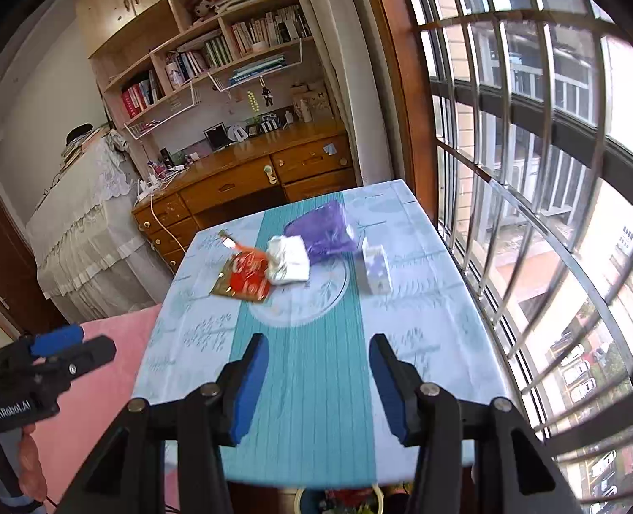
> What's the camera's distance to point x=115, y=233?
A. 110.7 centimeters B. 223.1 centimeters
A
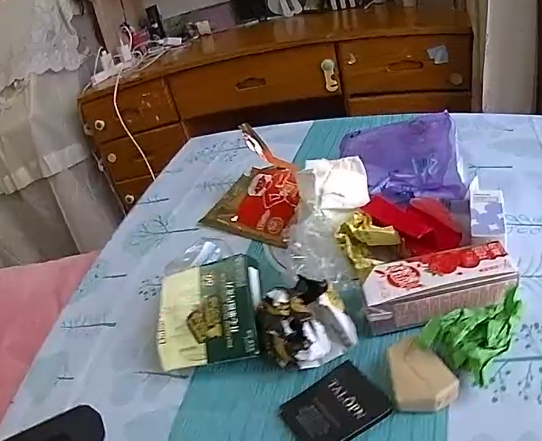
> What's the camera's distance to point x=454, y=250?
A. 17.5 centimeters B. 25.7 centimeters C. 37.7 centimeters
C
